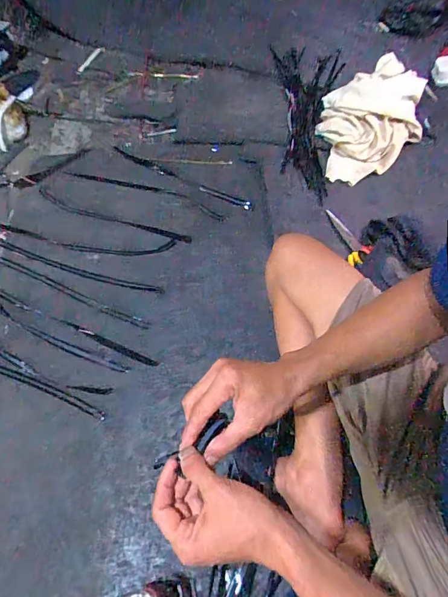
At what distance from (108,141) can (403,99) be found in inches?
30.42

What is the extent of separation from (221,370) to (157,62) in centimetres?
108.3

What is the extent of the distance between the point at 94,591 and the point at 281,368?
498 mm

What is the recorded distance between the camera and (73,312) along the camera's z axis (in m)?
0.85

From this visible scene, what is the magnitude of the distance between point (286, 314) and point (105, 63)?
1.17m

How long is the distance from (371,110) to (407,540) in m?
0.89

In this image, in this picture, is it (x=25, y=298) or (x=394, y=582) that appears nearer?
(x=394, y=582)

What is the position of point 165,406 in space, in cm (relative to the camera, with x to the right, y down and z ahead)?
(-11.3, 21.0, 74.4)

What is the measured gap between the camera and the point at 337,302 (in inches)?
23.57

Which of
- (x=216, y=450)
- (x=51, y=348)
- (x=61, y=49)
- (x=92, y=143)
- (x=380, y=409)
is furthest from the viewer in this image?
(x=61, y=49)

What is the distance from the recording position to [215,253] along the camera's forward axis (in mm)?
864

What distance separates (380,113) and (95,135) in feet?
2.53

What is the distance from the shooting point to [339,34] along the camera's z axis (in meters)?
0.96

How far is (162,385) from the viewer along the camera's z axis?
763 mm

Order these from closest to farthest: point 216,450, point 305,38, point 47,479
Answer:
point 216,450 < point 47,479 < point 305,38

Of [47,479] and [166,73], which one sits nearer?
[47,479]

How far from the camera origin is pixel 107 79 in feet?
4.30

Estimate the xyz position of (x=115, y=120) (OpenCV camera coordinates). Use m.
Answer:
(-0.321, -0.527, 1.140)

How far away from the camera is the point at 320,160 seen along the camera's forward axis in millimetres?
945

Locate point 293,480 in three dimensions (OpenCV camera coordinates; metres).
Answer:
(0.102, 0.268, 0.565)

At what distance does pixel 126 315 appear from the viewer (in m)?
0.84

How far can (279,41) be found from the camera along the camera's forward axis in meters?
0.89

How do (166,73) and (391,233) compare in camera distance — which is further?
(166,73)
